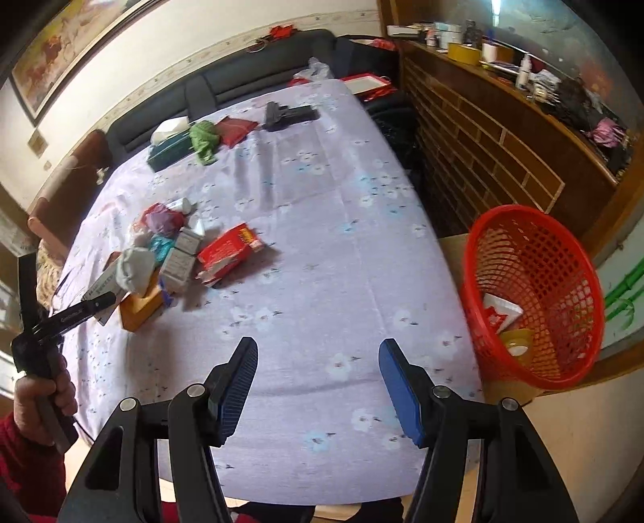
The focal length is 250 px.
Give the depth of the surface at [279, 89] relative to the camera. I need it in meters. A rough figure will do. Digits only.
1.11
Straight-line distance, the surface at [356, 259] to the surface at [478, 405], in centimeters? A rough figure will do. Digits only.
21
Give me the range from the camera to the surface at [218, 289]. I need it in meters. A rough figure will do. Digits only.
0.29
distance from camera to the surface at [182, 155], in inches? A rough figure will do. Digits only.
19
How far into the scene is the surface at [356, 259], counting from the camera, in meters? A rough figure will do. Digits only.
0.26
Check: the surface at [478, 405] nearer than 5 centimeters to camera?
no
